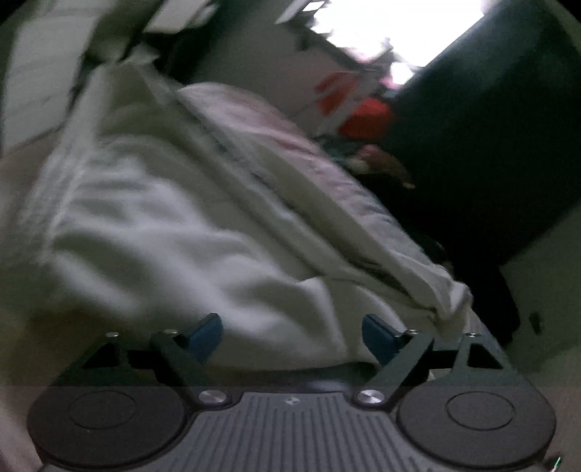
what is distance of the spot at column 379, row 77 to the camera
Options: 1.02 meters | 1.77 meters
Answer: 1.02 meters
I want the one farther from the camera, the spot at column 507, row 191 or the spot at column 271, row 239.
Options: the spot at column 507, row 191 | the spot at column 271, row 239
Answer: the spot at column 507, row 191
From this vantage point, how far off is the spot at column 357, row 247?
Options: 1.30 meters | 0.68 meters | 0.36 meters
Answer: 0.36 meters
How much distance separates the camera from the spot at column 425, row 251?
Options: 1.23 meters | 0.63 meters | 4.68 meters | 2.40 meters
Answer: 1.23 meters
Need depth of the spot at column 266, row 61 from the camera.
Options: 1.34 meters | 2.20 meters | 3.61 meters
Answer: 1.34 meters
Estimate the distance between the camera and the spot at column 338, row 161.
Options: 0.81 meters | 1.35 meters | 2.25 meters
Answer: 1.35 meters
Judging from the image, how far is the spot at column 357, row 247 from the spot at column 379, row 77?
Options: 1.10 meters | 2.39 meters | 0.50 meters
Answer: 1.10 meters
